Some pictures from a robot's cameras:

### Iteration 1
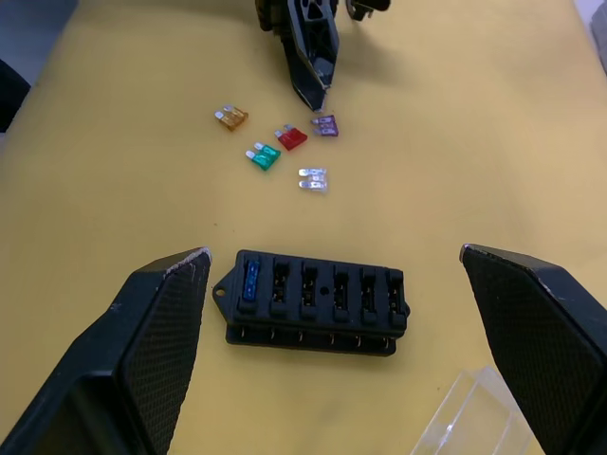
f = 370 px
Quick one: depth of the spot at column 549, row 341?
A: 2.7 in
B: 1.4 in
A

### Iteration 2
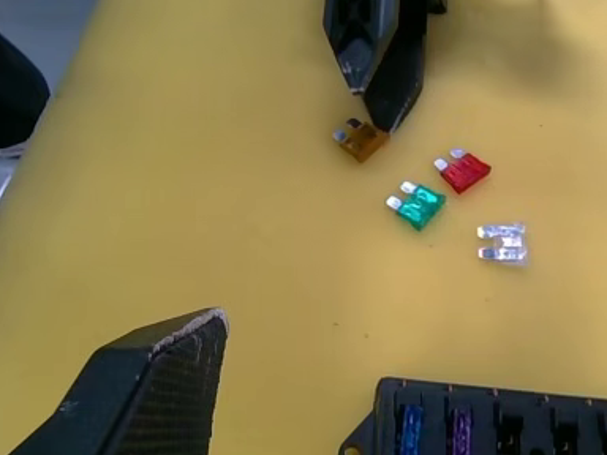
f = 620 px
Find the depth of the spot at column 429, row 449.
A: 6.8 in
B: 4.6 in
A
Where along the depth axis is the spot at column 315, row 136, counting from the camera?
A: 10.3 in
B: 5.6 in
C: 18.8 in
A
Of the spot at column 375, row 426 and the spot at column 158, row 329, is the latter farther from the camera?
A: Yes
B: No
B
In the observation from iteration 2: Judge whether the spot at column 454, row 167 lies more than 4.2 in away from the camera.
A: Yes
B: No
A

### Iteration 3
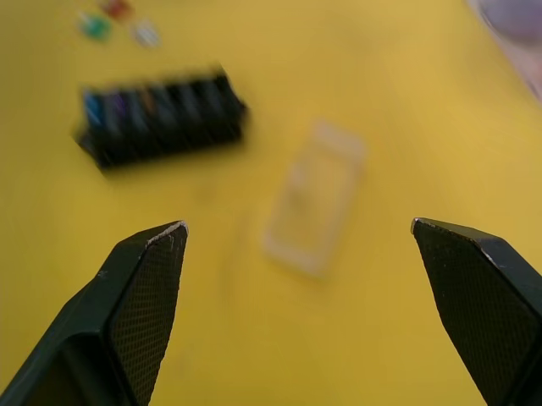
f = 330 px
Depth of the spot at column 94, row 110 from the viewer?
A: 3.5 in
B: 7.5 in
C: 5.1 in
B
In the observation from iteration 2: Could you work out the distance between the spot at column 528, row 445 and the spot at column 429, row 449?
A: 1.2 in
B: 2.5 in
A
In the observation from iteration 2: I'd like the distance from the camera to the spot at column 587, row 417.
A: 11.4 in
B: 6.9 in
B
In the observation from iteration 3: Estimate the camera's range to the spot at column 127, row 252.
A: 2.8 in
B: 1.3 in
A
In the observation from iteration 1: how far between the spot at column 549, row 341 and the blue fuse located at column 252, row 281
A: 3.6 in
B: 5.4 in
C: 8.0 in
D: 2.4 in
B
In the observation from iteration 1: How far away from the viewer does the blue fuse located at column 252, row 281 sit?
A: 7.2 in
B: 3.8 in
A
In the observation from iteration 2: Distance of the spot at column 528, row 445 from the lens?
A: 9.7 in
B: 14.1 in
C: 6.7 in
C
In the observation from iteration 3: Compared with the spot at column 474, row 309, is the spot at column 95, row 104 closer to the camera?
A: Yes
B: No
B
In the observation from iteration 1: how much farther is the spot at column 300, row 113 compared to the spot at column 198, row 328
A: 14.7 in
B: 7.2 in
B
